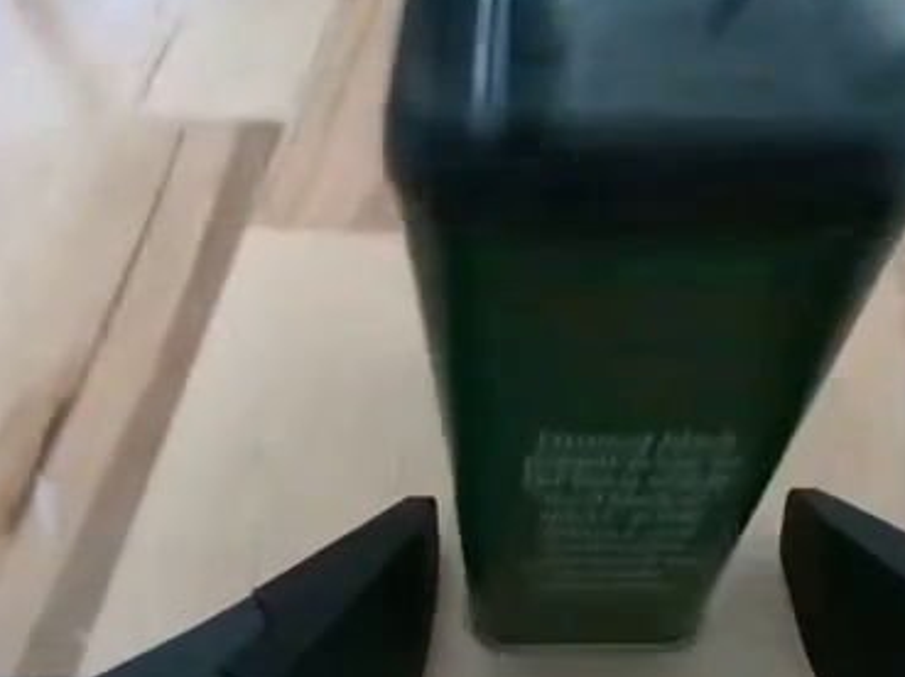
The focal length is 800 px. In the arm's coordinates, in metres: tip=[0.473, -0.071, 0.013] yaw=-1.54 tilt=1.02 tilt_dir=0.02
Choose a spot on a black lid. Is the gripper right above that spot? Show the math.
Black lid: at (646, 84)
Spot straight below the gripper: (619, 534)
Offset right in the picture: about -0.005 m, after correcting for the viewing angle (in raw pixels, the point is right of the landing spot)
Offset up in the picture: about -0.010 m, after correcting for the viewing angle (in raw pixels, the point is above the landing spot)
Picture right, in the arm's axes = (cos(yaw), sin(yaw)) = (cos(-1.54), sin(-1.54)) = (0.031, -1.000)
Picture up, in the arm's axes = (-sin(yaw), cos(yaw)) = (1.000, 0.031)
Move = offset right * picture right + offset up * picture up = -0.005 * (0.031, -1.000) + (-0.010) * (1.000, 0.031) = (-0.010, 0.005) m
Goal = tip + move = (0.473, -0.071) + (-0.010, 0.005) = (0.463, -0.066) m
Length of the move = sqrt((-0.010)^2 + 0.005^2) = 0.011 m
Lined up (within 0.02 m)? 0.011 < 0.02, so yes
